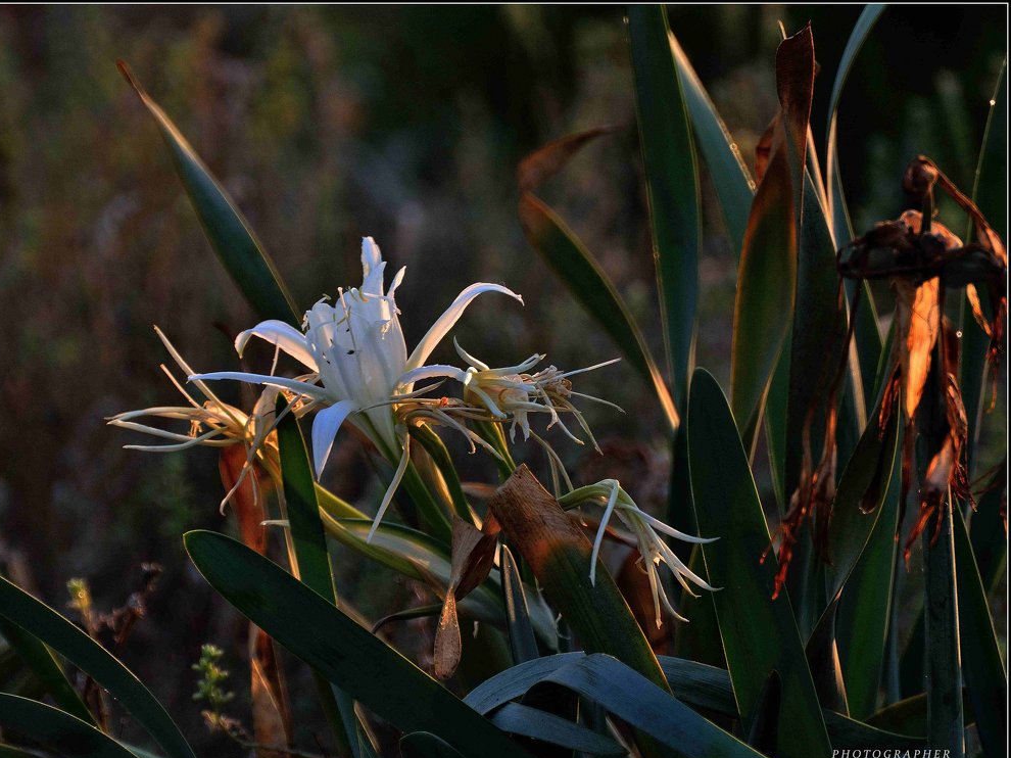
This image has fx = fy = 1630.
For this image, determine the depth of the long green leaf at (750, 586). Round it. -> approximately 50cm
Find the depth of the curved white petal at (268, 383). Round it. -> approximately 51cm
